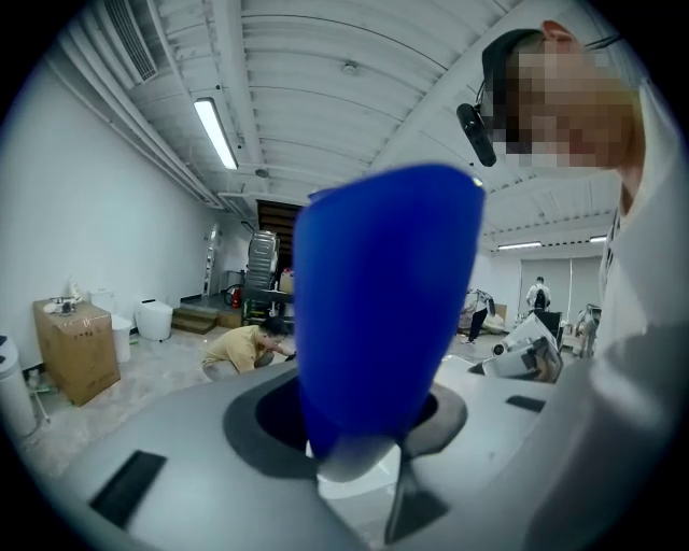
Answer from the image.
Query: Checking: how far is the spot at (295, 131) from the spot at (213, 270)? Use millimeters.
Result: 4163 mm.
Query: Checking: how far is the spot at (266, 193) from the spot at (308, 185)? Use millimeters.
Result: 847 mm.
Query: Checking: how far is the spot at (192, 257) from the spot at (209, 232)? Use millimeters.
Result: 890 mm.
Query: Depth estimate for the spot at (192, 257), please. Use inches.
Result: 112.9 in.
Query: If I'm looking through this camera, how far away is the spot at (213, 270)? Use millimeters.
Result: 3887 mm.
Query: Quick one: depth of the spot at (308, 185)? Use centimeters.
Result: 286.4 cm.
